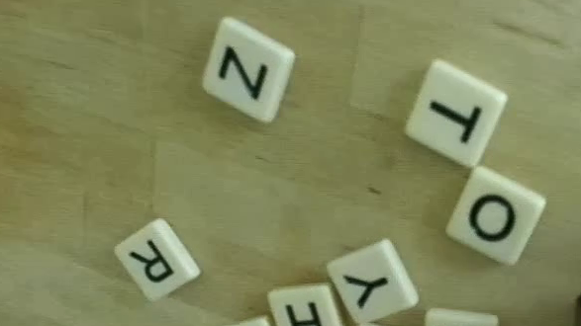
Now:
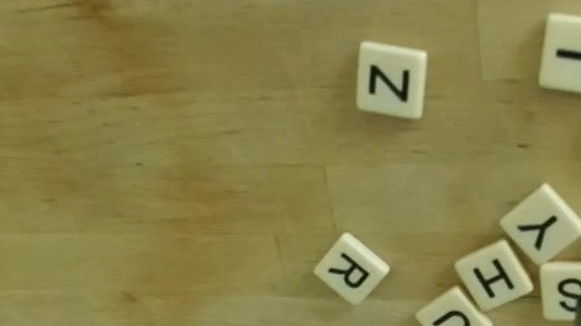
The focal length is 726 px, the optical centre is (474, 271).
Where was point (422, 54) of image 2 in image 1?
[288, 54]
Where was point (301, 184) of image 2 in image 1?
[125, 149]
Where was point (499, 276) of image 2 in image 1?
[312, 321]
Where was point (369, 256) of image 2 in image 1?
[179, 253]
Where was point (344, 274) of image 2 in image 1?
[146, 263]
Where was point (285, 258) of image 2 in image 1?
[89, 223]
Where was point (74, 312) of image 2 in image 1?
out of view
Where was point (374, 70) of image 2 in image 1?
[229, 53]
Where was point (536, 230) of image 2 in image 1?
[363, 286]
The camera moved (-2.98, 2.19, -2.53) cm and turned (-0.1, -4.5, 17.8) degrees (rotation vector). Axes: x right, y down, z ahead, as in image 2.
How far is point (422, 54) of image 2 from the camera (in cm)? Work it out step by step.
In image 1: (288, 54)
Lens distortion: small
Corrected for the turn = (288, 54) rotated by (0.1, 4.5, -17.8) degrees = (291, 114)
Disparity in x = 291 - 422 = -131 px
Pixels from centre = 291 - 474 = -183 px
Depth = (focal length * move right - pixels from centre * move ahead) / disparity = (726 * (-2.98) - (-183) * (-2.53)) / (-131) = (-2163.48 - 462.99) / (-131) = -2626.47 / (-131) = 20.0 cm
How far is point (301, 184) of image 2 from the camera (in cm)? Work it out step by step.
In image 1: (125, 149)
Lens distortion: small
Corrected for the turn = (125, 149) rotated by (0.1, 4.5, -17.8) degrees = (172, 252)
Disparity in x = 172 - 301 = -129 px
Pixels from centre = 172 - 474 = -302 px
Depth = (focal length * move right - pixels from centre * move ahead) / disparity = (726 * (-2.98) - (-302) * (-2.53)) / (-129) = (-2163.48 - 764.06) / (-129) = -2927.54 / (-129) = 22.7 cm
